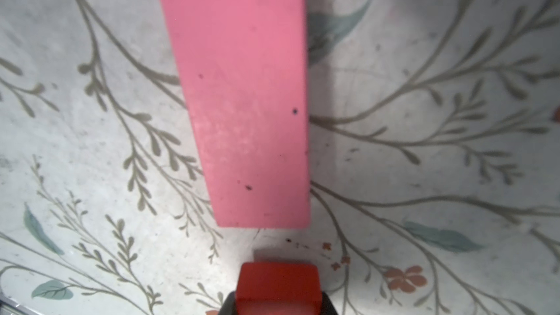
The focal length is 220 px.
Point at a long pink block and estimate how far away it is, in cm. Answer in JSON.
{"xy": [244, 104], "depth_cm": 5.0}
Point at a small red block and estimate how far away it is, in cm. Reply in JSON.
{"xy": [278, 310], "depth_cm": 7.7}
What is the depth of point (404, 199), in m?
0.072
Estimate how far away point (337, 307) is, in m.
0.100
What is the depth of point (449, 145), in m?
0.063
